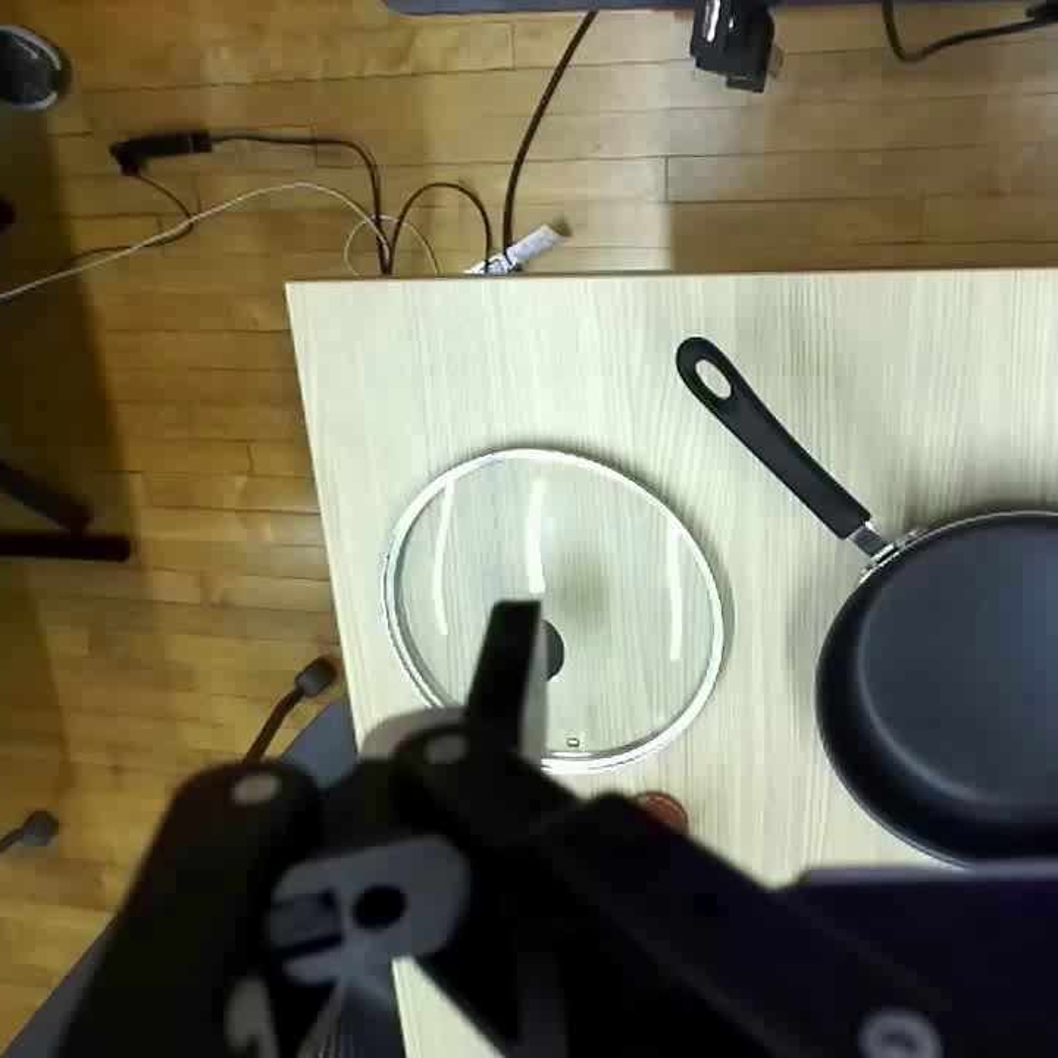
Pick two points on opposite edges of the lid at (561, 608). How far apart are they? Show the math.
Actual size: about 27.9 cm
Opposite edges: (400, 519), (711, 692)
Size in the image = sqrt((711 - 400)^2 + (692 - 519)^2) = 356 px
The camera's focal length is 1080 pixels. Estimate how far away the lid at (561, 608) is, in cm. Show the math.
Depth = focal length * actual size / size in the image = 1080 * 27.9 / 356 = 84.6 cm
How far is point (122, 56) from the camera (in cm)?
170.0
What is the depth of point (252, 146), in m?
1.705
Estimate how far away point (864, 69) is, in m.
1.452
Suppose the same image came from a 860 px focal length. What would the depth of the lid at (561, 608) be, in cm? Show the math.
Depth = focal length * actual size / size in the image = 860 * 27.9 / 356 = 67.4 cm
